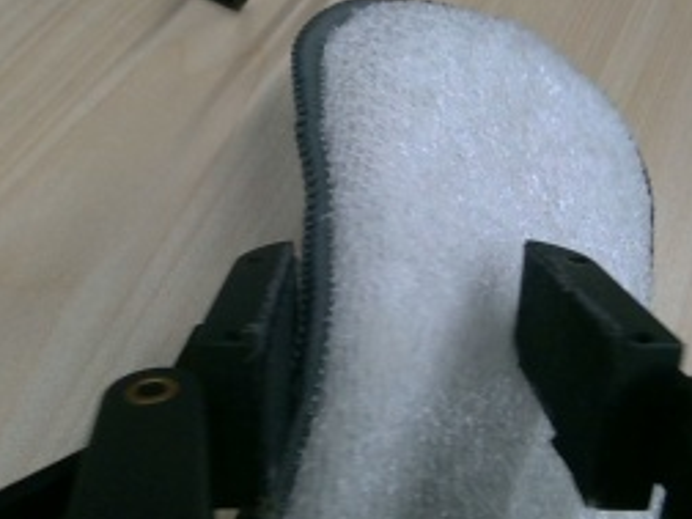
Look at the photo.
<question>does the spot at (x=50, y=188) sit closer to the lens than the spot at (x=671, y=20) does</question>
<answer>Yes.</answer>
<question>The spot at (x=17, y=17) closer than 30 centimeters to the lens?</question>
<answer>Yes.</answer>
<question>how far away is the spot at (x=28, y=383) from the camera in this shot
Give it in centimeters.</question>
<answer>12.9</answer>
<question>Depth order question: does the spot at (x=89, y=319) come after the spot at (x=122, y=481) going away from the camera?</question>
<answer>Yes.</answer>
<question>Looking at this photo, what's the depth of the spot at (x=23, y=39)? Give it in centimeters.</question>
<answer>16.4</answer>
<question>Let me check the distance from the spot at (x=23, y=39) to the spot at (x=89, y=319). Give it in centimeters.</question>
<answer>8.5</answer>
